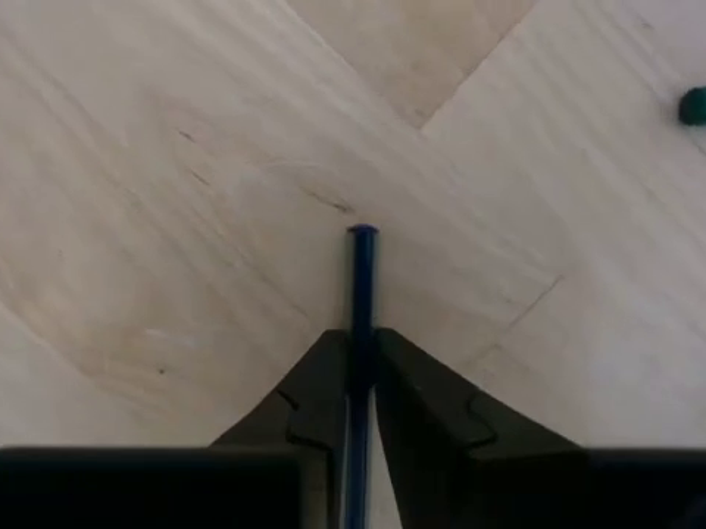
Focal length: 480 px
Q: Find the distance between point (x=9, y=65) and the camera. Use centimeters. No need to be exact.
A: 9
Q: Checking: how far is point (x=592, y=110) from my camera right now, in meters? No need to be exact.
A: 0.11
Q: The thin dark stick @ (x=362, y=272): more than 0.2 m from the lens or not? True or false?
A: False.
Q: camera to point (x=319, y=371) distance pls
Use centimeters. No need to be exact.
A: 8
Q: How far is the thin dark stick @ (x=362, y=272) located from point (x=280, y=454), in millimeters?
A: 71
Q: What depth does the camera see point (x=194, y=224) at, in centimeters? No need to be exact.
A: 10
